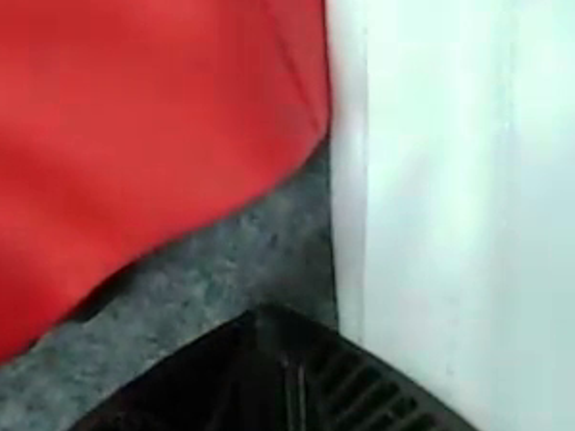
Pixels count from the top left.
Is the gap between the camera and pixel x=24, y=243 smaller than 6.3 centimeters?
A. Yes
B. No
B
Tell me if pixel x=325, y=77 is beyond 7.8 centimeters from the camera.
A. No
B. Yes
B
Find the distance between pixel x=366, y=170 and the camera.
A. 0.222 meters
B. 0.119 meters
B
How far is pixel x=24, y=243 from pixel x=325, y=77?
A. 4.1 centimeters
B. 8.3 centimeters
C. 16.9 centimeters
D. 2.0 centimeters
A
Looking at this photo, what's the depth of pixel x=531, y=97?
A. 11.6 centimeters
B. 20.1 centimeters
A
